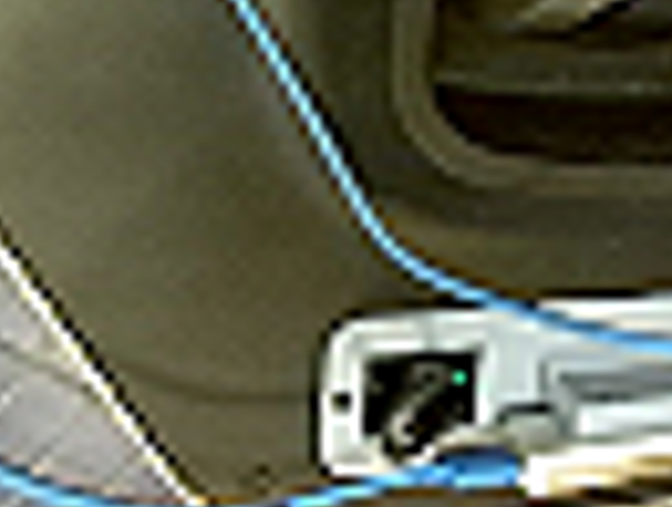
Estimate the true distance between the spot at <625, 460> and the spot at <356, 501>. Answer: about 8.4 centimetres
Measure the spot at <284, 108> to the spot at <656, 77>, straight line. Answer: about 15.5 centimetres
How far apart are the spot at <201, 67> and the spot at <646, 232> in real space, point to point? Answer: about 15.2 centimetres
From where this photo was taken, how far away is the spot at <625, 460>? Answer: about 28.4 centimetres
